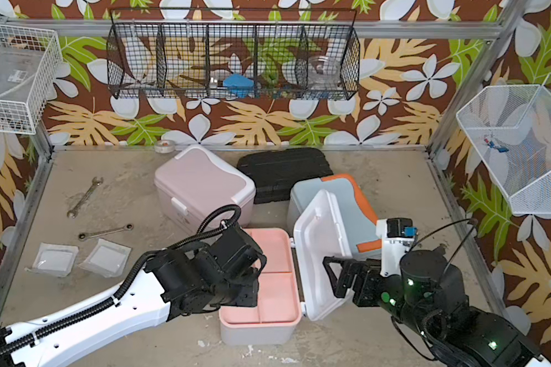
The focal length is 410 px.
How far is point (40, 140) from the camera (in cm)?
122.5
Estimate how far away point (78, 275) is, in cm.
96.8
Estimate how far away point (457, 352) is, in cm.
49.6
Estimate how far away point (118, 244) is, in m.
1.014
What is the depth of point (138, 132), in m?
1.238
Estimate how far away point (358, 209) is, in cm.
90.0
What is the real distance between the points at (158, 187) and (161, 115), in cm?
30.7
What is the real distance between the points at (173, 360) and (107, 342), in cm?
40.8
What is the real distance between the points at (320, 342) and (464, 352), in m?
0.412
